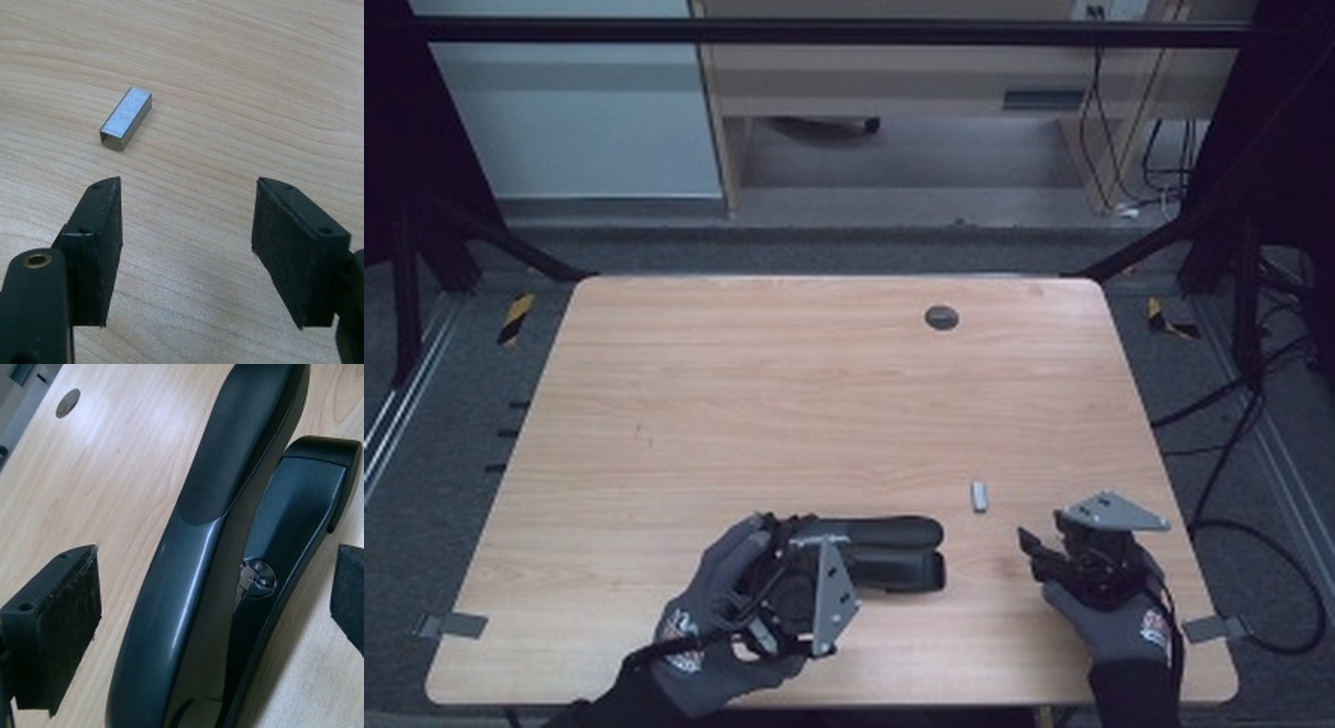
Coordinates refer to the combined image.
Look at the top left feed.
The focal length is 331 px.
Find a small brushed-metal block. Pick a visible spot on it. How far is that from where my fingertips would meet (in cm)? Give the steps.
Where the fingertips would meet: pixel (186, 201), depth ≈ 11.2 cm
Small brushed-metal block: pixel (127, 117), depth ≈ 16.6 cm
Forward = object depth - fingertip depth = 16.6 - 11.2 = 5.4 cm
Right of the fingertips ≈ -2.5 cm
Down from the fingertips ≈ -3.9 cm
Distance = √(forward² + right² + down²) = √(5.4² + (-2.5)² + (-3.9)²) = 7.1 cm
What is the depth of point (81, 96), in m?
0.188
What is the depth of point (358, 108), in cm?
18.6
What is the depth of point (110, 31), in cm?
22.2
